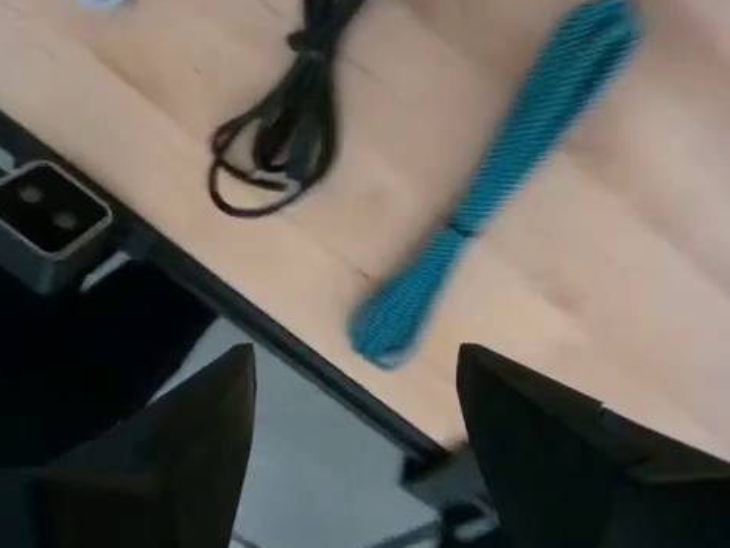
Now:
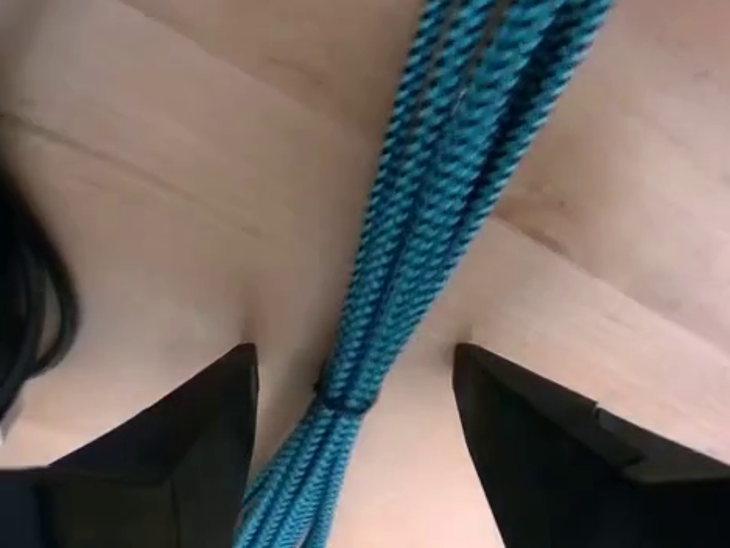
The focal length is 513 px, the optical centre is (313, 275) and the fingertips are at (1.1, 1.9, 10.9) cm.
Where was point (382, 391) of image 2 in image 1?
[488, 231]
